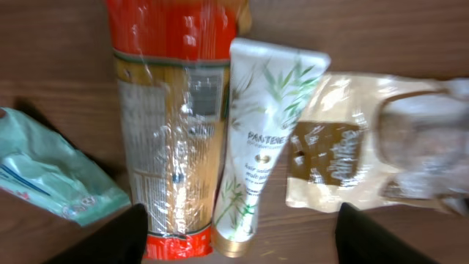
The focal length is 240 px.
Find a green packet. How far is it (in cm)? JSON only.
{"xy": [51, 176], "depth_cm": 20.6}
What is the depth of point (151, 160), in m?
0.206
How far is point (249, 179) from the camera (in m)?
0.212
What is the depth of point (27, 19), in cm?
17.2
